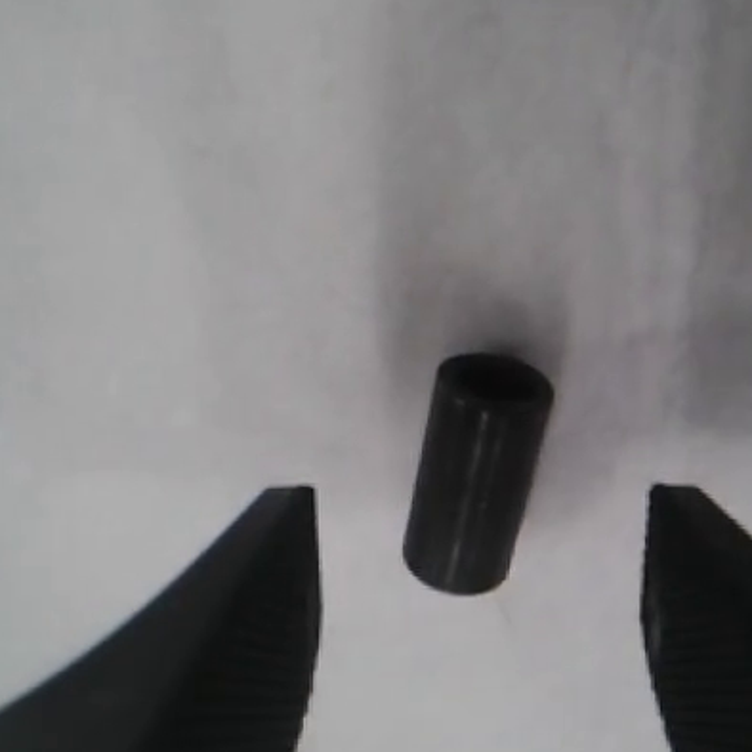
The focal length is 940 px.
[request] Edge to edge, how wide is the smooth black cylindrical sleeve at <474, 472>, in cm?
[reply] 1.7 cm.
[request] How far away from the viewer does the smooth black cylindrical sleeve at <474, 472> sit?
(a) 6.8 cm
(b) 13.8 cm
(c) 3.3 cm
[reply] b
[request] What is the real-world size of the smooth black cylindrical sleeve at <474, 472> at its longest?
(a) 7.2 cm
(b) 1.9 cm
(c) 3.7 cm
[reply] c
